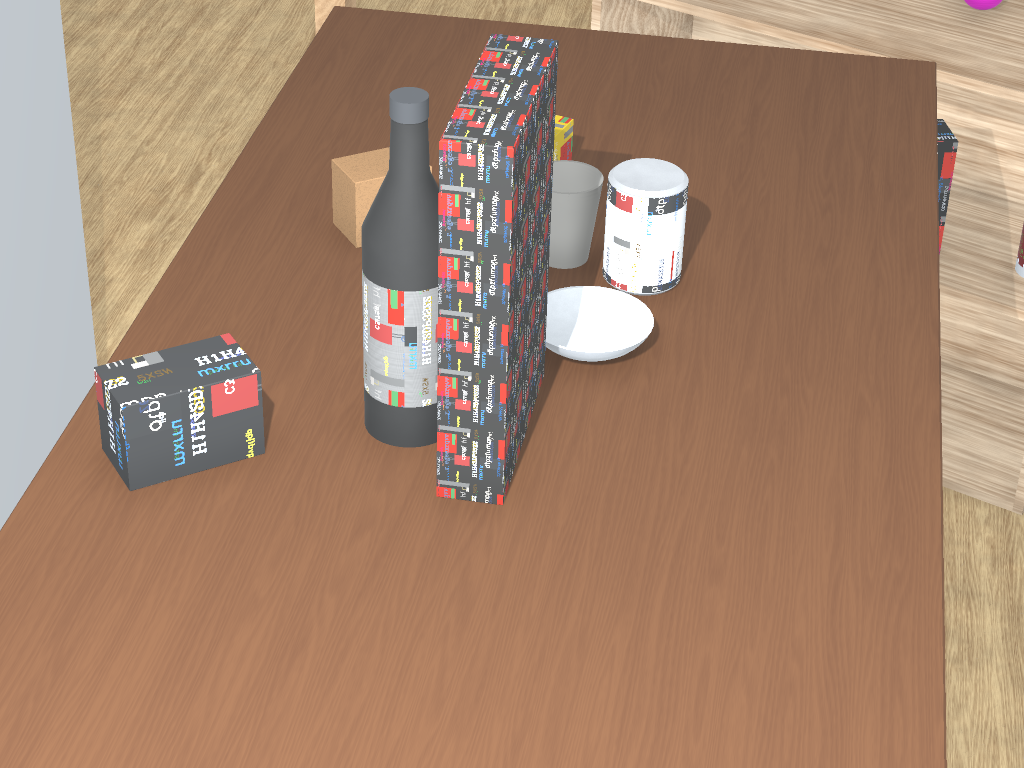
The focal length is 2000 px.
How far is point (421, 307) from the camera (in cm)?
158.5
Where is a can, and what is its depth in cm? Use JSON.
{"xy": [645, 226], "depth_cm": 182.9}
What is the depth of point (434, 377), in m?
1.627
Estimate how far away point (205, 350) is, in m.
1.623
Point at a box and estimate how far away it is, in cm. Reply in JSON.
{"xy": [180, 410], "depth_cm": 158.0}
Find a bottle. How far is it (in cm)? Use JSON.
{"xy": [402, 284], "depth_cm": 157.1}
